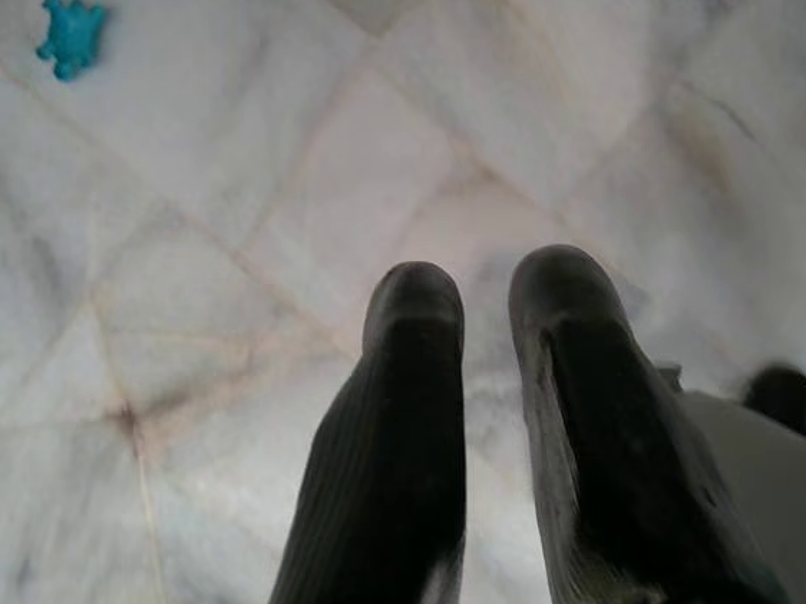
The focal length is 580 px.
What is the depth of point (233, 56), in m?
0.658
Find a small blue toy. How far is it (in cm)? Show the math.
Pixel: (75, 27)
Edges: (48, 36), (98, 43)
Size in the image = √((98 - 48)² + (43 - 36)²) = 50 px
Actual size ≈ 5.7 cm
Distance = focal length × actual size / size in the image = 580 × 5.7 / 50 = 66.1 cm
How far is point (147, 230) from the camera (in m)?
0.667
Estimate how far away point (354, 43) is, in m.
0.648
